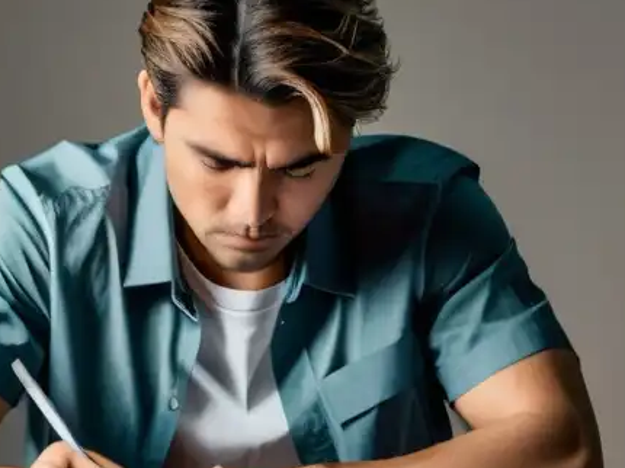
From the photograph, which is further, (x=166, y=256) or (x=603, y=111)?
(x=603, y=111)

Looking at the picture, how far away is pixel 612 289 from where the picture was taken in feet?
11.0

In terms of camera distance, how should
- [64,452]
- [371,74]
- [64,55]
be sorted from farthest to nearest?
[64,55]
[371,74]
[64,452]

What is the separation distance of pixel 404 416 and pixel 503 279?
0.19 meters

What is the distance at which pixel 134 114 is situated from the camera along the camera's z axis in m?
3.25

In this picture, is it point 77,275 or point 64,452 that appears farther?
point 77,275

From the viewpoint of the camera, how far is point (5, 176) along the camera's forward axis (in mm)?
1817

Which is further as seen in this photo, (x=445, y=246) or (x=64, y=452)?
(x=445, y=246)

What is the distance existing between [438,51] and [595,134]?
35cm

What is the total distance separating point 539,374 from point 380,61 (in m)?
0.36

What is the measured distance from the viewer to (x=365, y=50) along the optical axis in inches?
63.9

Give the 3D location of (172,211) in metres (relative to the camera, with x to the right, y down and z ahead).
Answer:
(-0.15, -0.02, 1.80)

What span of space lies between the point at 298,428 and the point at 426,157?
337mm

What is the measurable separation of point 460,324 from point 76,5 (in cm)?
167

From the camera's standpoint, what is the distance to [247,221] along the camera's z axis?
1591 mm

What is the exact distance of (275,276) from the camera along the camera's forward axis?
1837 millimetres

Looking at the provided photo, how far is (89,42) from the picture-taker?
10.7 ft

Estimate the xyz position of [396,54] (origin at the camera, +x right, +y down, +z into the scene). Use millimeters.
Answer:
(166, -358, 3353)

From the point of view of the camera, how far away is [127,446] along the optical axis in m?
1.78

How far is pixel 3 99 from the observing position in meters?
3.22

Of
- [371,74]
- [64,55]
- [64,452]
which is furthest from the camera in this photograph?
[64,55]

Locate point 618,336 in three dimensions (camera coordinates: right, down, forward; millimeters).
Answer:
(605, 203, 3371)

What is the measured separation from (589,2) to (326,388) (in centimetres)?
176
